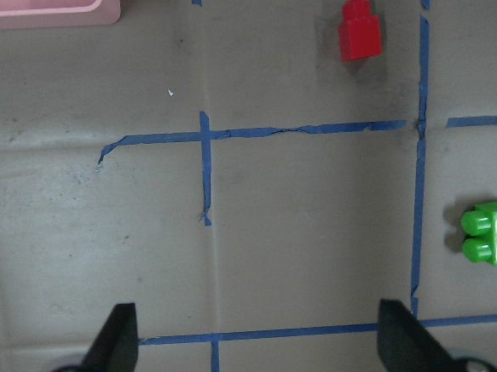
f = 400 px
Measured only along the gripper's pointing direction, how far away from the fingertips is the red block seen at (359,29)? around 24.3 cm
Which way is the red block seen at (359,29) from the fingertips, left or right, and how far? right 11.6 cm
